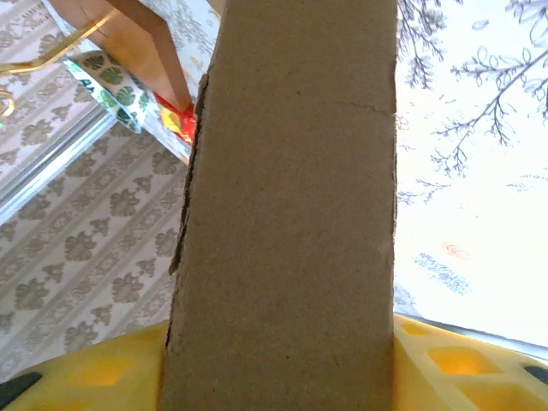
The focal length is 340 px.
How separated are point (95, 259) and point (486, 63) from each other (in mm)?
806

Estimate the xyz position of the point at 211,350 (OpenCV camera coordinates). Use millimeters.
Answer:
(-13, 30, 69)

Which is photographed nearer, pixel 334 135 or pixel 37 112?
pixel 334 135

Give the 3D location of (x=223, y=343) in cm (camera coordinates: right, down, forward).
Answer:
(-1.1, 2.9, 6.9)

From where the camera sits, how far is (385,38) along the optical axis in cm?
8.7

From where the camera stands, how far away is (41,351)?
0.694 meters

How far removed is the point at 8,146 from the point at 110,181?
19.7cm

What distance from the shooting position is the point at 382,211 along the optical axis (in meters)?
0.076

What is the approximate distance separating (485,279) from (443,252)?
0.036m

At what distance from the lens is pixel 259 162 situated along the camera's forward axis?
0.255ft

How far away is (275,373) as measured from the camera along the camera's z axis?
69 mm

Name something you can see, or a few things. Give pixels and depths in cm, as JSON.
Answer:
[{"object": "box", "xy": [291, 215], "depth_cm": 7.5}]

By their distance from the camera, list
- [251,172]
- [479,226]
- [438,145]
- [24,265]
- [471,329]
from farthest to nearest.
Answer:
[24,265]
[471,329]
[479,226]
[438,145]
[251,172]

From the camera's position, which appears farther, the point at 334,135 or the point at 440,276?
the point at 440,276

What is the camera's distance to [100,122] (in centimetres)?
77.6

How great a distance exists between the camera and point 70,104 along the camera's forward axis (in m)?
0.704

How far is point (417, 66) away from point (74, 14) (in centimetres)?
38.8

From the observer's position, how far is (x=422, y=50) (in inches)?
5.51
